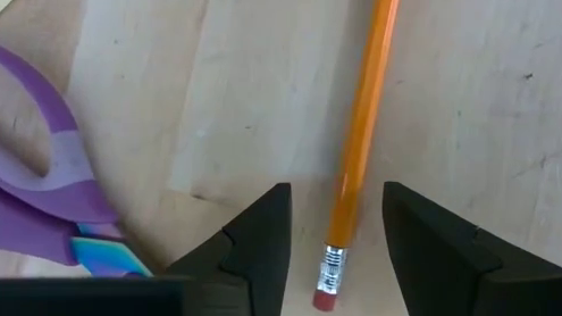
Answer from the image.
What's the camera's distance to the spot at (200, 31)?
a. 13 cm b. 28 cm
a. 13 cm
Report the depth value at the spot at (327, 209).
a. 12 cm b. 6 cm
a. 12 cm
The spot at (432, 91) is how far from the camera?
a. 11 cm b. 5 cm c. 1 cm d. 3 cm
a. 11 cm
Who is nearer to the camera, the spot at (555, 186) or the spot at (112, 259)?
a. the spot at (555, 186) b. the spot at (112, 259)
a. the spot at (555, 186)
What's the range from the camera to the spot at (488, 39)?
a. 6 cm b. 2 cm c. 11 cm d. 4 cm
c. 11 cm
